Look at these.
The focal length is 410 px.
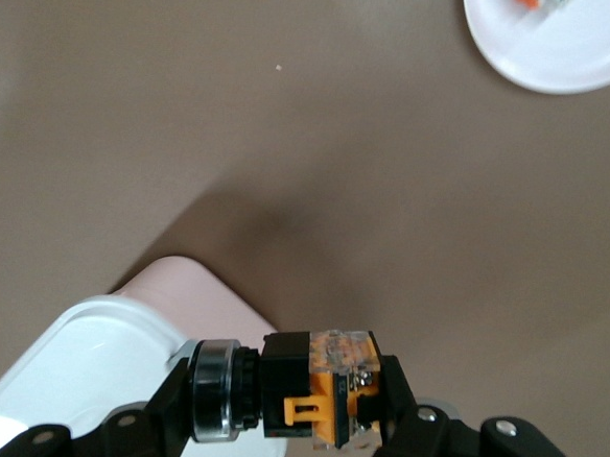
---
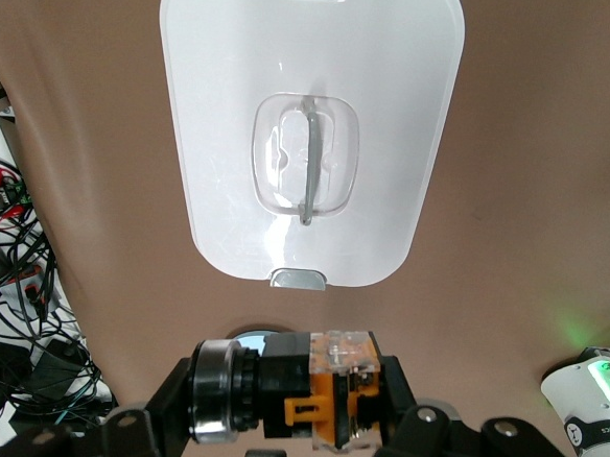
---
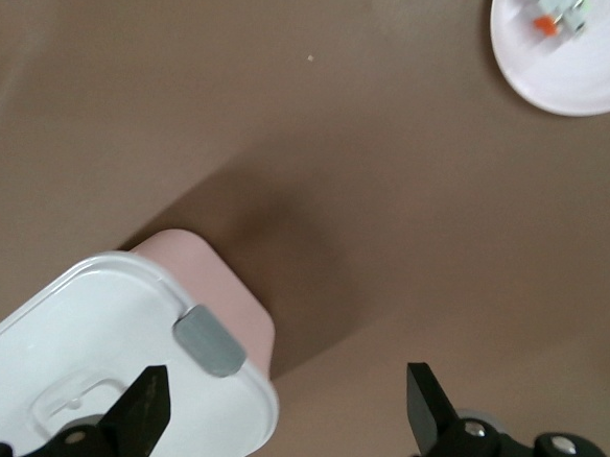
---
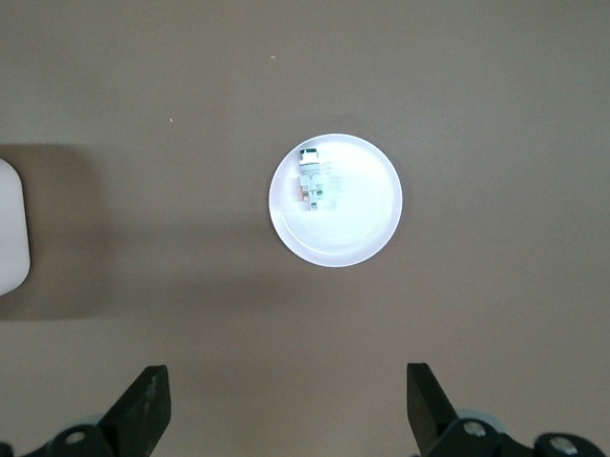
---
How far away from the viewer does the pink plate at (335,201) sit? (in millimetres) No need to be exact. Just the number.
576
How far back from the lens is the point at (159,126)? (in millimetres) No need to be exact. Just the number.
573
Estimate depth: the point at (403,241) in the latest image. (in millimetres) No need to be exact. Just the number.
582
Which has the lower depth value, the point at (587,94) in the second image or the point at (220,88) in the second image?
point at (220,88) in the second image
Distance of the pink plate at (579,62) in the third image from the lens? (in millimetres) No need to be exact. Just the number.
370
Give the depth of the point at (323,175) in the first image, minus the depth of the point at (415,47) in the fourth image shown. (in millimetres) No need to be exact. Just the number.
-134
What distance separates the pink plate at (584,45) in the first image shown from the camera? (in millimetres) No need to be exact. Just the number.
334
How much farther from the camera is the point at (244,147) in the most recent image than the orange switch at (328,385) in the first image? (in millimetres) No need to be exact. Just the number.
440
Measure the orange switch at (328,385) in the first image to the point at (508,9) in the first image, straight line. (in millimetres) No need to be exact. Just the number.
346
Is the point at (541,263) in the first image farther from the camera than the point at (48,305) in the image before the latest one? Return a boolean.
True
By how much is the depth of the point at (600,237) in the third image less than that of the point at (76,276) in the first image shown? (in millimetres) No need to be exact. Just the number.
84
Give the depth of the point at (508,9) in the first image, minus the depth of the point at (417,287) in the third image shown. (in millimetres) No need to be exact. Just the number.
-144
